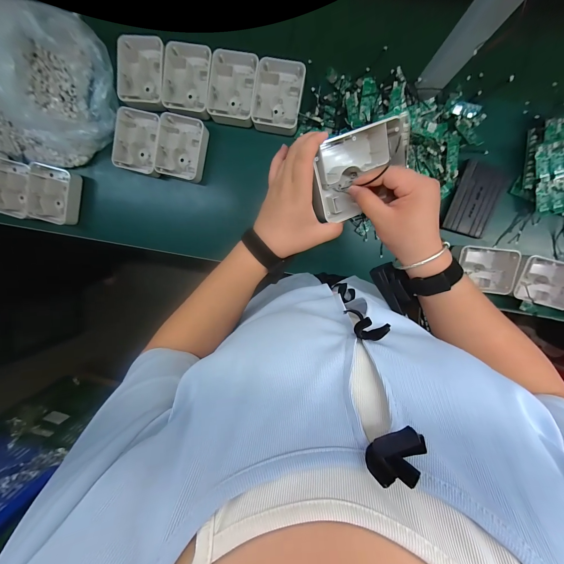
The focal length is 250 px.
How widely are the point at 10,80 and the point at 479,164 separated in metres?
0.989

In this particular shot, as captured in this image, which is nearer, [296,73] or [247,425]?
[247,425]

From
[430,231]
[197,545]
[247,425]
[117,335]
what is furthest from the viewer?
[117,335]

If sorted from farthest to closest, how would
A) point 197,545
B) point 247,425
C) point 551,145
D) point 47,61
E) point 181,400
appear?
1. point 47,61
2. point 551,145
3. point 181,400
4. point 247,425
5. point 197,545

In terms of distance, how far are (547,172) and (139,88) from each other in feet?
2.849

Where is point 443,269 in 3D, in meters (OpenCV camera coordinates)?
(0.184, -0.014, 0.286)

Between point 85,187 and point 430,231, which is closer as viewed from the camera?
point 430,231

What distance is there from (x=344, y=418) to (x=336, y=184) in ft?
0.957

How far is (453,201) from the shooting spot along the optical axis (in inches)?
21.75

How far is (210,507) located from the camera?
141 mm

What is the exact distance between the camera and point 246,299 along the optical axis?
0.348 meters

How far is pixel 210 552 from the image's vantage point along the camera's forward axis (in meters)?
0.127

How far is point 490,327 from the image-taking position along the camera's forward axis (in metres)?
0.288

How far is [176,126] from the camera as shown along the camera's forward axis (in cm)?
55.8

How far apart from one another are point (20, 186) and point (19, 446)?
0.980 meters

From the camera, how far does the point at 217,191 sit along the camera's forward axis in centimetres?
64.6

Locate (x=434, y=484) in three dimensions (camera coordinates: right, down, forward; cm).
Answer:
(9.2, 12.2, 15.1)

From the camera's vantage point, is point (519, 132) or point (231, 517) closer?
point (231, 517)

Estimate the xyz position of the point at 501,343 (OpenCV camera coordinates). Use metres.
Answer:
(0.250, 0.070, 0.285)

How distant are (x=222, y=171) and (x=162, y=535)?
654 mm

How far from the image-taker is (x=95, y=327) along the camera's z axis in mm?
1454

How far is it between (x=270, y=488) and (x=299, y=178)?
27.9 cm

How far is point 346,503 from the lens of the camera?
0.144m
